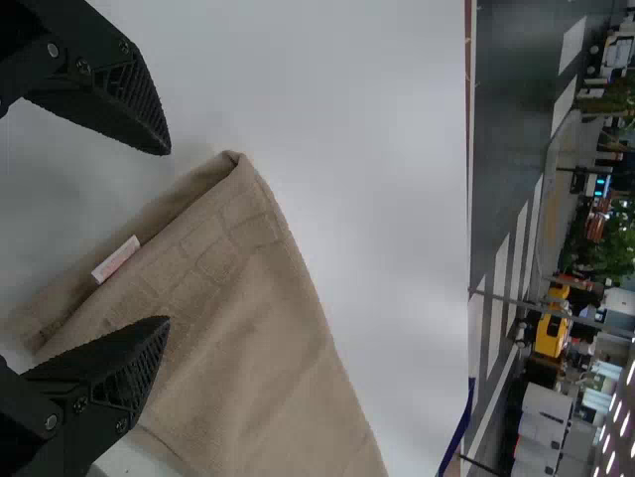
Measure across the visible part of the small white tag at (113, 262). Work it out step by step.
Real size ≈ 3.0 cm
Endpoints: (95, 279), (138, 241)
Size in pixels = √((138 - 95)² + (279 - 241)²) = 57 px
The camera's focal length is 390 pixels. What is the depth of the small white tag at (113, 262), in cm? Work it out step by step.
Distance from the camera = focal length · real size / size in pixels = 390 · 3.0 / 57 = 20.5 cm
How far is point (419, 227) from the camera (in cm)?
53.3
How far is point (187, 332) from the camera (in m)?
0.258
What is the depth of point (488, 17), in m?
2.956
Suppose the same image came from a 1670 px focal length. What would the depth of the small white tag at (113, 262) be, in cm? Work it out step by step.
Distance from the camera = focal length · real size / size in pixels = 1670 · 3.0 / 57 = 87.9 cm
